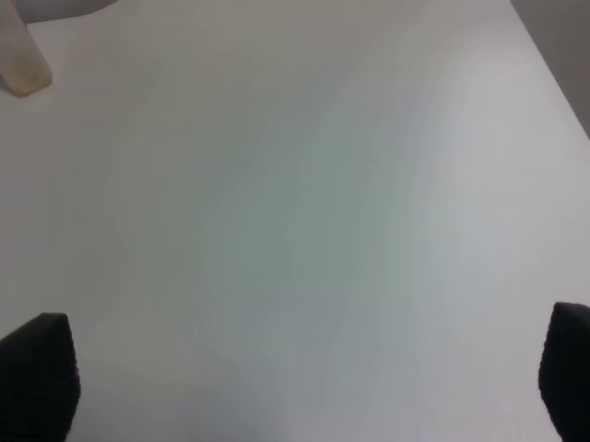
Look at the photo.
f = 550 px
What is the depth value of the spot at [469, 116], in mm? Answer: ~449 millimetres.
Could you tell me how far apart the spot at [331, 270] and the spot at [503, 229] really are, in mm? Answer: ~120 millimetres.
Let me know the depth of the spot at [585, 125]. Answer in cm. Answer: ~48.3 centimetres.
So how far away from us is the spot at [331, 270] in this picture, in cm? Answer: ~36.7 centimetres.
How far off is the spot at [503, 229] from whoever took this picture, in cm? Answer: ~37.7 centimetres.
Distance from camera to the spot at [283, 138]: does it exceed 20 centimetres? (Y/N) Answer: Y.
